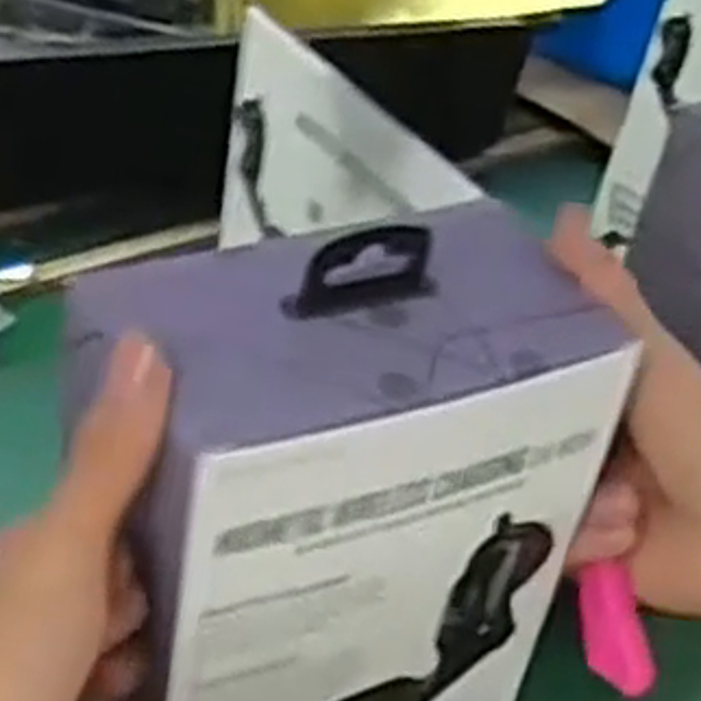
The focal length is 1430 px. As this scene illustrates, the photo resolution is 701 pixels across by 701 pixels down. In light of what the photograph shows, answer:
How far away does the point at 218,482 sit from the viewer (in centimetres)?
37.0

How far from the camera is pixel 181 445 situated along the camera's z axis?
1.215 ft

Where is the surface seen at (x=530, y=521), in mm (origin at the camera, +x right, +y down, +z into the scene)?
(58, 55, 458)

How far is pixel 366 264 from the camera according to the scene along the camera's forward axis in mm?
412

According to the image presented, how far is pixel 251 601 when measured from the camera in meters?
0.400

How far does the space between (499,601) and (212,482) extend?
148 mm

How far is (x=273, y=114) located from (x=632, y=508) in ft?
0.719

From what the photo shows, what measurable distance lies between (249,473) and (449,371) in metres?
0.067

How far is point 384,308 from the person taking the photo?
421 millimetres

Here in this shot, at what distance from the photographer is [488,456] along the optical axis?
1.379ft

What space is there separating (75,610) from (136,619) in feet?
0.160

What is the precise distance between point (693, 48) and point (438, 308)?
0.390 meters

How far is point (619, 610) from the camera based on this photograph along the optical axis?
1.616 feet

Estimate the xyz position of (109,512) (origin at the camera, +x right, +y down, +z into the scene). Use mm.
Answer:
(-62, 42, 363)

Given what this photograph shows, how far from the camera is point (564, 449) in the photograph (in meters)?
0.440

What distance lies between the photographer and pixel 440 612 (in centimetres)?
45.7

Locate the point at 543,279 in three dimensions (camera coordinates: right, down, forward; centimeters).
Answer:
(6.0, -2.1, 45.3)
